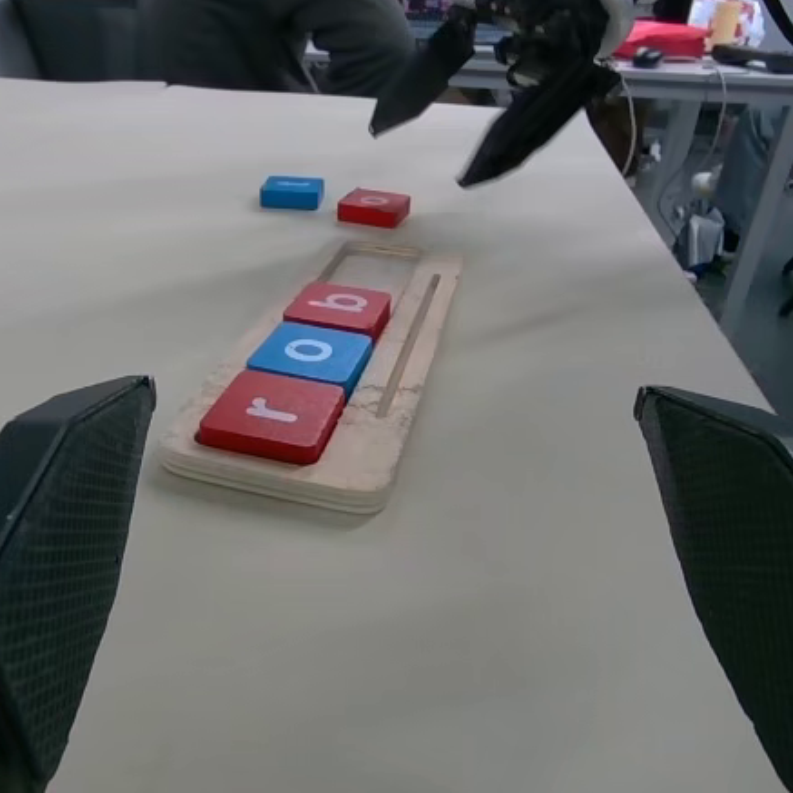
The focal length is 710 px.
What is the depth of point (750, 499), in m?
0.074
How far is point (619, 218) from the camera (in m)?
0.403
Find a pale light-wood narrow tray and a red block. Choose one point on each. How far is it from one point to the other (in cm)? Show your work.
Pale light-wood narrow tray: at (352, 476), depth: about 17.9 cm
Red block: at (271, 416), depth: about 19.4 cm
Difference in the image plane: about 2.6 cm
Depth difference = 19.4 - 17.9 = 1.5 cm
Distance = sqrt(difference in the image plane^2 + depth difference^2) = sqrt(2.6^2 + 1.5^2) = 3.0 cm
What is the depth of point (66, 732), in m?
0.072
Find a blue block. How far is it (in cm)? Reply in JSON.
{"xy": [313, 352], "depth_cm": 22.6}
